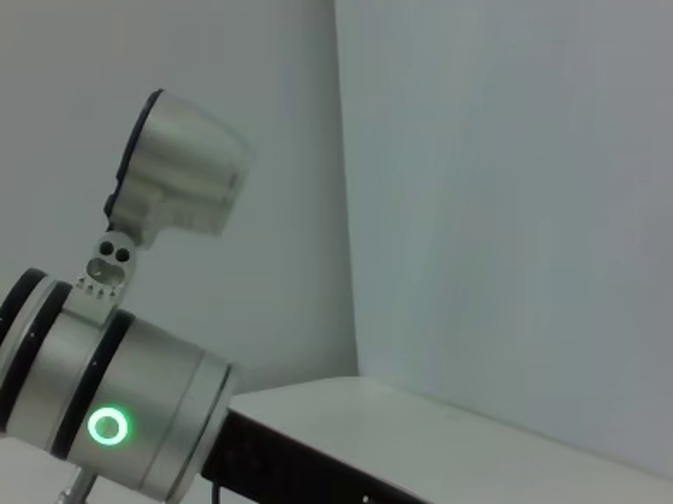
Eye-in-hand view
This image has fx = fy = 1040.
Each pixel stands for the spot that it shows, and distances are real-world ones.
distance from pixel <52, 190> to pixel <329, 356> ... 12in
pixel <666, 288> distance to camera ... 25in
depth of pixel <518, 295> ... 29in
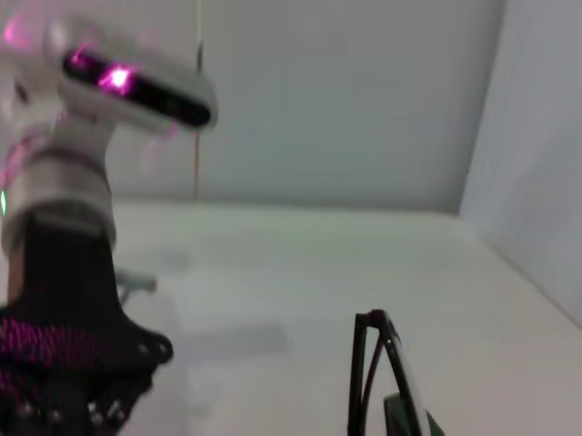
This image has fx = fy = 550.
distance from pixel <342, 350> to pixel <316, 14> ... 16in
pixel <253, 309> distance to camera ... 21in
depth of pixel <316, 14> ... 27in
